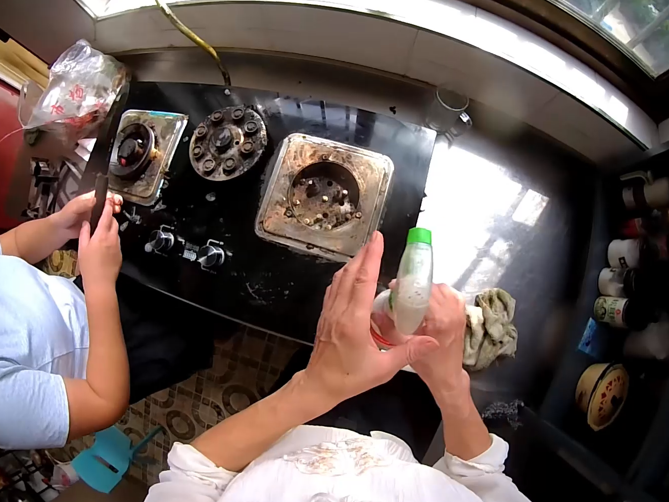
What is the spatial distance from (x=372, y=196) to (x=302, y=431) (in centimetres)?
38.3

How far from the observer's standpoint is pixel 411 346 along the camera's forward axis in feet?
0.846

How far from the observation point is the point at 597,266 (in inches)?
20.17

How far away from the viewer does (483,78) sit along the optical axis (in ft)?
1.629

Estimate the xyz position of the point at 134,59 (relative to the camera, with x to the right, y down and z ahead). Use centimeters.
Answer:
(-61.1, -59.6, 67.6)

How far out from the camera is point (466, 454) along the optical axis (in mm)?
313

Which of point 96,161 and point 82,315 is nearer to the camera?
point 82,315

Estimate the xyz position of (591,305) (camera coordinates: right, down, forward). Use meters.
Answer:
(0.566, 0.116, 0.504)

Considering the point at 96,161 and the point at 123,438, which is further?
the point at 123,438

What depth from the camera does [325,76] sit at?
2.163ft

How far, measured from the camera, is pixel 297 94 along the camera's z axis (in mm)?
662

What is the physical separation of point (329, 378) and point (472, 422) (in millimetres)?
200

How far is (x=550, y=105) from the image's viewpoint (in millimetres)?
468

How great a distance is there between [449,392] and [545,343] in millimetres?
516

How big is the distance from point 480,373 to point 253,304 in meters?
0.498

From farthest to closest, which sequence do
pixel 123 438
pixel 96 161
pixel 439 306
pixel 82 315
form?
pixel 123 438
pixel 96 161
pixel 82 315
pixel 439 306

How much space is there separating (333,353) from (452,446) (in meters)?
0.233

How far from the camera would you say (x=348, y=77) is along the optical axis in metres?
0.653

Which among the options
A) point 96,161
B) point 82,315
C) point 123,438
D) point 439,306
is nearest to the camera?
point 439,306

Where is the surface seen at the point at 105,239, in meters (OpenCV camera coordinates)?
(-0.350, -0.019, 0.383)

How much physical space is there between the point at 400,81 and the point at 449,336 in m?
0.565

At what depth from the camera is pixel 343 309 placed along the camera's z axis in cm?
27.3

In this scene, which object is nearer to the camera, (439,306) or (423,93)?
(439,306)
